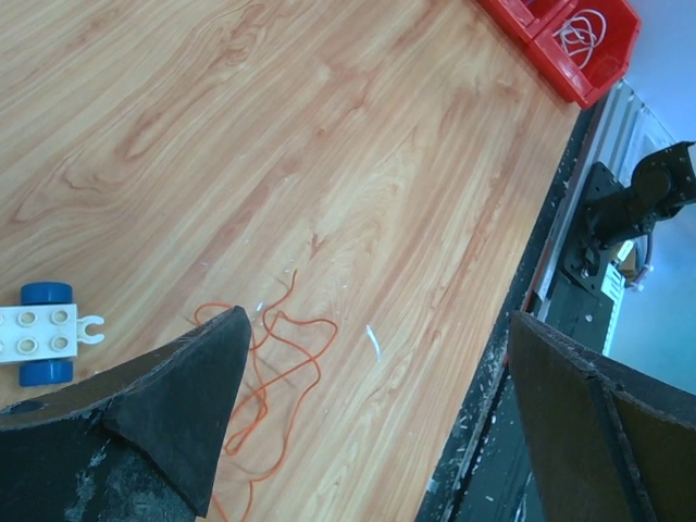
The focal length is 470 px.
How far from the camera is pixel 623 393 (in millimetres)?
81

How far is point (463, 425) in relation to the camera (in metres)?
0.440

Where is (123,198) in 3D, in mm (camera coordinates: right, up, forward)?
(-163, 46, 354)

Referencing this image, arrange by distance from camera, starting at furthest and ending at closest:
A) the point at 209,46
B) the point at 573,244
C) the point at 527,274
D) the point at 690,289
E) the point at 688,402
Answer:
1. the point at 690,289
2. the point at 573,244
3. the point at 527,274
4. the point at 209,46
5. the point at 688,402

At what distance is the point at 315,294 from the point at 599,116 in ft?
1.807

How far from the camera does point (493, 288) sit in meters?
0.498

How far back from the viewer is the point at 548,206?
1.896ft

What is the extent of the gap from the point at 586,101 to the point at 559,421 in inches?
24.93

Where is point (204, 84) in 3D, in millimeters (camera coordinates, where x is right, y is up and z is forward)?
(-120, 149, 405)

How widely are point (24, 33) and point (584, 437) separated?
0.431m

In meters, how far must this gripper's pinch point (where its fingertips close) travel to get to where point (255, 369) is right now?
0.239

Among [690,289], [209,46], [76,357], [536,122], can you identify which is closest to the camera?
[76,357]

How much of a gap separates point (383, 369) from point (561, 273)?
27.6 centimetres

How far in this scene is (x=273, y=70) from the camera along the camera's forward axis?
17.31 inches

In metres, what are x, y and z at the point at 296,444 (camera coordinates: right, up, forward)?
(-0.039, -0.142, 0.365)

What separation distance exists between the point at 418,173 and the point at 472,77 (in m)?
0.174

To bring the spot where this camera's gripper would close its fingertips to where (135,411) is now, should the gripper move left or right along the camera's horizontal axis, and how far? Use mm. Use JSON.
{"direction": "left", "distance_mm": 45}

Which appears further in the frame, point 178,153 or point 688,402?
point 178,153

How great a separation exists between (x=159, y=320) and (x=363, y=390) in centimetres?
17.3

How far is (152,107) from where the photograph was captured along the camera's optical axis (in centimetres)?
38.0

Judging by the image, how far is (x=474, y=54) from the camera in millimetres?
579

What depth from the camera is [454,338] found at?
1.501 ft

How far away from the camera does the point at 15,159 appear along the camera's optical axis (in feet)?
1.081

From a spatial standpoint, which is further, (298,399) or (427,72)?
(427,72)

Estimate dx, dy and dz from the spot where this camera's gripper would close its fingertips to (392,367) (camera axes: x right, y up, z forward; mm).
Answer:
(31, -76, 270)

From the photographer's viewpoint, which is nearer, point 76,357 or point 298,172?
point 76,357

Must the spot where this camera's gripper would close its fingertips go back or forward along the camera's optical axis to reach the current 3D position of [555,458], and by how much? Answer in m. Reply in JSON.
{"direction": "back", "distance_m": 0.043}
